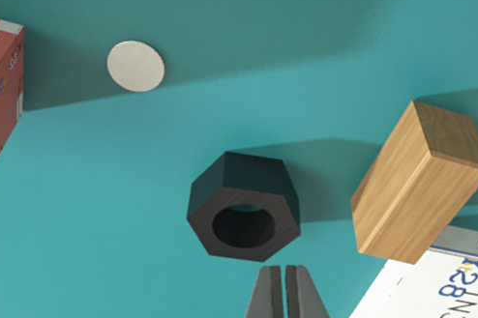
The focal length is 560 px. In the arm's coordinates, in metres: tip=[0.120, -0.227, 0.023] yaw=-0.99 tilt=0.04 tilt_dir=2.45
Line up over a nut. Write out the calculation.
Nut: pixel (239, 226)
Where the gripper would land: (278, 71)
Offset right in the image: about -0.015 m
Offset up in the image: about -0.067 m
Image right, in the arm's axes = (cos(yaw), sin(yaw)) = (cos(-0.99), sin(-0.99)) = (0.549, -0.836)
Image up, in the arm's axes = (-sin(yaw), cos(yaw)) = (0.836, 0.549)
Move = offset right * image right + offset up * image up = -0.015 * (0.549, -0.836) + (-0.067) * (0.836, 0.549) = (-0.064, -0.024) m
New position = tip + move = (0.120, -0.227) + (-0.064, -0.024) = (0.056, -0.251) m
Length of the move = sqrt((-0.064)^2 + (-0.024)^2) = 0.068 m
Lined up to begin with (within 0.02 m)? 0.068 >= 0.02, so no
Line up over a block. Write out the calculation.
Block: pixel (418, 183)
Where the gripper would land: (278, 71)
Offset right in the image: about 0.046 m
Offset up in the image: about -0.023 m
Image right, in the arm's axes = (cos(yaw), sin(yaw)) = (cos(-0.99), sin(-0.99)) = (0.549, -0.836)
Image up, in the arm's axes = (-sin(yaw), cos(yaw)) = (0.836, 0.549)
Move = offset right * image right + offset up * image up = 0.046 * (0.549, -0.836) + (-0.023) * (0.836, 0.549) = (0.006, -0.051) m
New position = tip + move = (0.120, -0.227) + (0.006, -0.051) = (0.126, -0.278) m
Length of the move = sqrt(0.006^2 + (-0.051)^2) = 0.051 m
Lined up to begin with (within 0.02 m)? 0.051 >= 0.02, so no
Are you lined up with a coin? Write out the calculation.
Coin: pixel (135, 65)
Where the gripper would land: (278, 71)
Offset right in the image: about -0.048 m
Offset up in the image: about 0.004 m
Image right, in the arm's axes = (cos(yaw), sin(yaw)) = (cos(-0.99), sin(-0.99)) = (0.549, -0.836)
Image up, in the arm's axes = (-sin(yaw), cos(yaw)) = (0.836, 0.549)
Move = offset right * image right + offset up * image up = -0.048 * (0.549, -0.836) + 0.004 * (0.836, 0.549) = (-0.023, 0.042) m
New position = tip + move = (0.120, -0.227) + (-0.023, 0.042) = (0.097, -0.185) m
Length of the move = sqrt((-0.023)^2 + 0.042^2) = 0.048 m
Lined up (within 0.02 m)? 0.048 >= 0.02, so no
